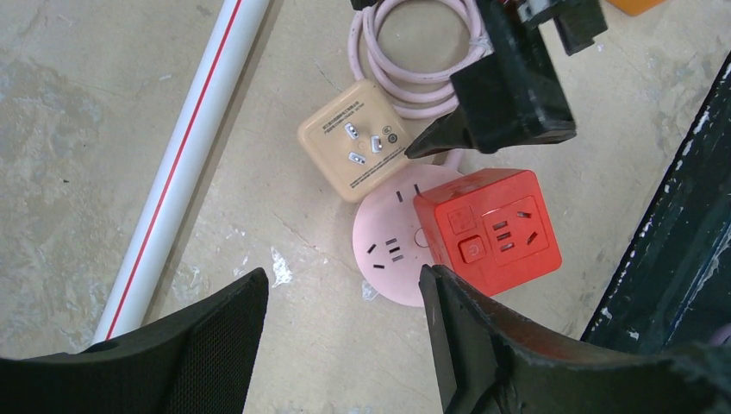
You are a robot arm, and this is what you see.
Operator: Project the centers of the beige square plug block at (353, 138) and the red square socket adapter onto the image's horizontal axis. Which end of the resulting interval, right or left, comes from the beige square plug block at (353, 138)?
Robot: left
Operator: If the beige square plug block at (353, 138) started tipping sideways toward the red square socket adapter, which side of the beige square plug block at (353, 138), left or right as the camera sees it, would need a brace?
Robot: right
